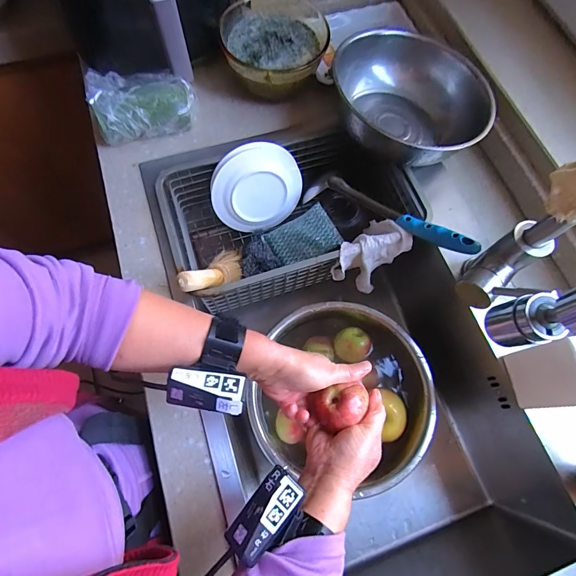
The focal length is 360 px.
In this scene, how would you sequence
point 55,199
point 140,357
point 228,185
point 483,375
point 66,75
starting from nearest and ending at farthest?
1. point 140,357
2. point 228,185
3. point 483,375
4. point 66,75
5. point 55,199

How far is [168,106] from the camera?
51.6cm

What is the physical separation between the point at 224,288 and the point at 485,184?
1.403 feet

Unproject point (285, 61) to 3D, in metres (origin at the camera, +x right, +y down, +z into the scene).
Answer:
(-0.003, -0.343, 0.541)

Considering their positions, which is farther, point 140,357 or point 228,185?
point 228,185

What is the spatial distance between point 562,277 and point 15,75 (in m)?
1.02

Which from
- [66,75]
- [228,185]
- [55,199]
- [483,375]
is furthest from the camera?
[55,199]

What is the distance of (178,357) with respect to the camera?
325 millimetres

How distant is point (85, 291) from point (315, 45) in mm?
503

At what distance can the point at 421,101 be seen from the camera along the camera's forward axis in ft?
1.84

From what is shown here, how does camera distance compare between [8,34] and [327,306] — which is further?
[8,34]

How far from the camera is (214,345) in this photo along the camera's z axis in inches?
13.12

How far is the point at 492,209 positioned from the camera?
0.54 meters

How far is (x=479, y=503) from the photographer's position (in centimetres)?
57.3

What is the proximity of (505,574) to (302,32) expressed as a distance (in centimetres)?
77.9

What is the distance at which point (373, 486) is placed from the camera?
486 millimetres

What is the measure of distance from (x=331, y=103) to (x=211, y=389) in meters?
0.51

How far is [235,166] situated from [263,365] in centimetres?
33.0

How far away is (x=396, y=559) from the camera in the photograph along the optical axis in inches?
20.82

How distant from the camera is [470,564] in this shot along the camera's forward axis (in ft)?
1.48

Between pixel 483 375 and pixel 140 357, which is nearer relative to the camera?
pixel 140 357

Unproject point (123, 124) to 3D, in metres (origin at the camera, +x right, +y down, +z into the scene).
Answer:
(-0.235, -0.234, 0.508)

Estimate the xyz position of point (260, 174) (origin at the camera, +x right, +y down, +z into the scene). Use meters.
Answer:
(-0.042, -0.175, 0.549)
